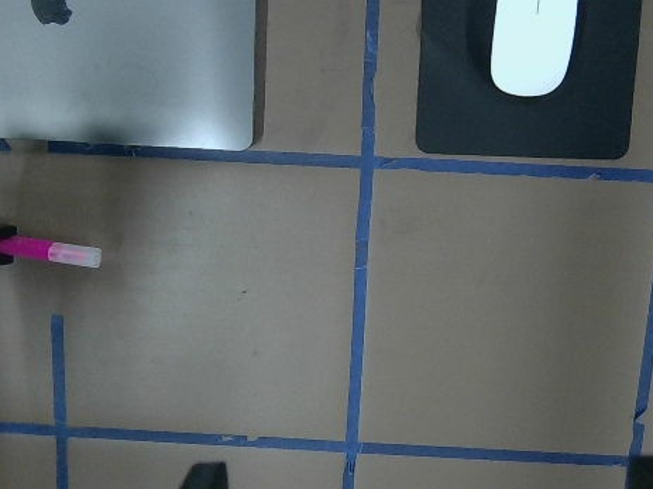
How far into the scene is the spot at column 432, row 292, counting from the camera?
[A] 81.3 centimetres
[B] 52.7 centimetres
[C] 193.9 centimetres
[D] 125.6 centimetres
Answer:
B
How far into the scene is the spot at column 502, row 319, counting from the camera?
[A] 100.2 centimetres
[B] 52.6 centimetres
Answer:
B
How far into the scene is the spot at column 281, row 147, counting from the camera?
[A] 21.3 centimetres
[B] 33.2 centimetres
[C] 51.6 centimetres
[D] 13.7 centimetres
Answer:
C
How far into the scene is the spot at column 55, row 403, counting from the camera?
[A] 57.1 centimetres
[B] 32.4 centimetres
[C] 18.4 centimetres
Answer:
A
How far into the scene is the spot at column 611, row 360, counting from the camera?
[A] 52.4 centimetres
[B] 80.7 centimetres
[C] 34.1 centimetres
Answer:
A
How far into the scene is the spot at column 611, row 133, counting from the camera?
[A] 97.5 centimetres
[B] 49.1 centimetres
[C] 24.8 centimetres
Answer:
B
